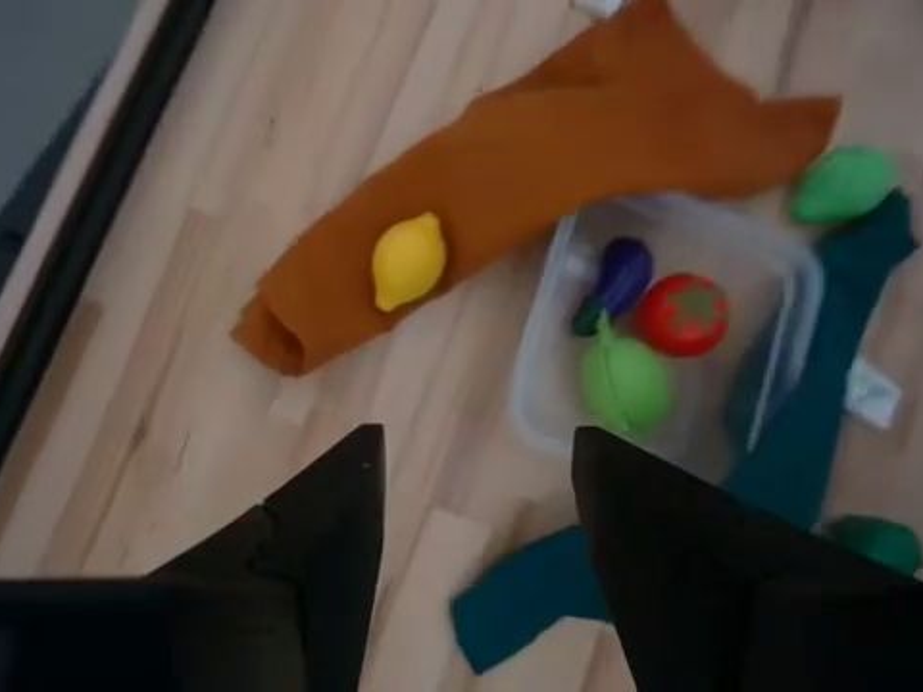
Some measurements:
In this image, is the red toy tomato narrower than 9cm? Answer yes or no.
Yes

How far off is the purple eggplant from whoever took this picture? In centimeters, please.
40

Looking at the lemon at x=410, y=250, how wide is it? In centimeters, please.
5

Now find how far the light green fruit at x=850, y=179 is from the purple eggplant at x=623, y=277. In centimeters, please.
18

What's the camera depth reading for the lemon at x=410, y=250? In centimeters, please.
38

